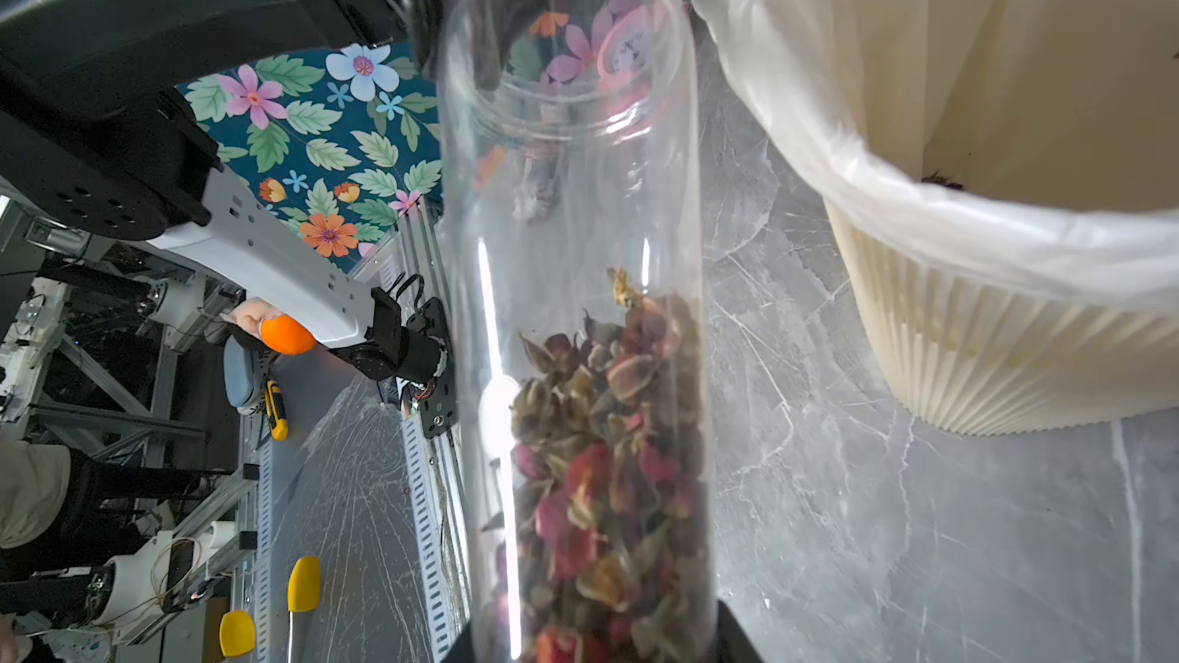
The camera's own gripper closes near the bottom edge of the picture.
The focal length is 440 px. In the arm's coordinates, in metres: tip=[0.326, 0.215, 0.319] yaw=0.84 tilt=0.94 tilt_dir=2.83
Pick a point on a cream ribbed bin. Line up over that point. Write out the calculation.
Cream ribbed bin: pixel (994, 361)
Going straight down, the gripper lands at: (781, 577)
Error right in the picture ≈ 0.105 m
Error up in the picture ≈ 0.072 m
Picture right, in the arm's axes = (cos(yaw), sin(yaw)) = (cos(0.84), sin(0.84)) = (0.667, 0.745)
Picture up, in the arm's axes = (-sin(yaw), cos(yaw)) = (-0.745, 0.667)
Move = error right × picture right + error up × picture up = 0.105 × (0.667, 0.745) + 0.072 × (-0.745, 0.667) = (0.016, 0.126) m
Target = tip + move = (0.326, 0.215) + (0.016, 0.126) = (0.342, 0.341) m
Distance to move = √(0.016² + 0.126²) = 0.127 m
Lined up before the move (within 0.02 m)? 0.127 ≥ 0.02, so no
